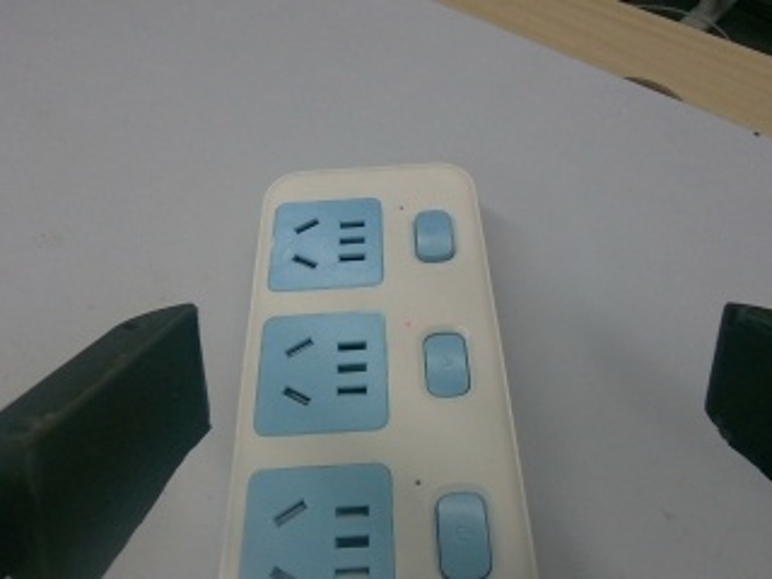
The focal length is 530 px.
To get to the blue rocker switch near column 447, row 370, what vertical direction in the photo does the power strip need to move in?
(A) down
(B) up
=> B
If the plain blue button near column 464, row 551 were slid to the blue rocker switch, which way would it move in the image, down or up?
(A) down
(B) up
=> B
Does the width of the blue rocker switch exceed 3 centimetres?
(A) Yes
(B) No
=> B
